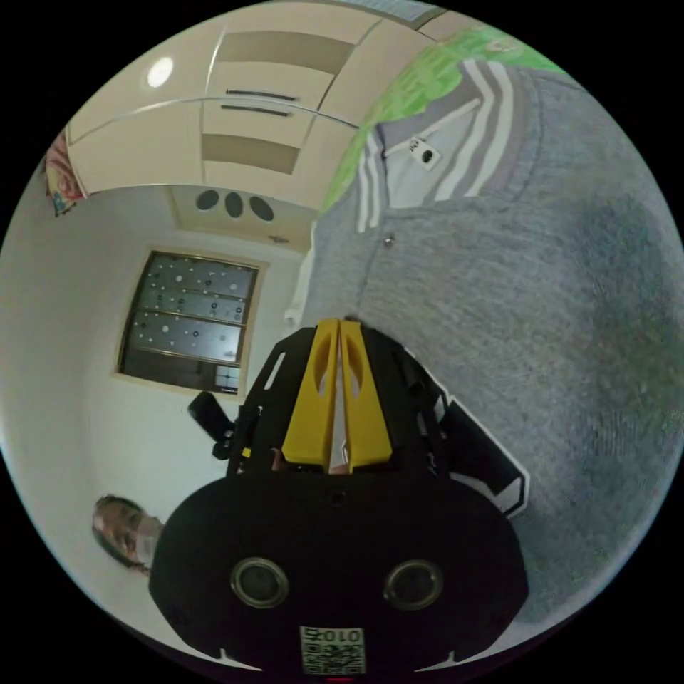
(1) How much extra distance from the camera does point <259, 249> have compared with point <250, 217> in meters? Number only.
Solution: 0.42
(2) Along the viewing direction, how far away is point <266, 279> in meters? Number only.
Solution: 2.04
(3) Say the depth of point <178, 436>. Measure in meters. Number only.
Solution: 1.47
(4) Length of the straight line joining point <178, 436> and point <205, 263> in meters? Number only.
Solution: 1.87
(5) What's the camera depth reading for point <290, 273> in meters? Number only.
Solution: 2.14
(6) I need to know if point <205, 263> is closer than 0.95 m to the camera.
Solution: No
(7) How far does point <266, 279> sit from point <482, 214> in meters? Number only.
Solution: 2.29
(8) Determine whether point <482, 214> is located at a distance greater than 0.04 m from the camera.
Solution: Yes
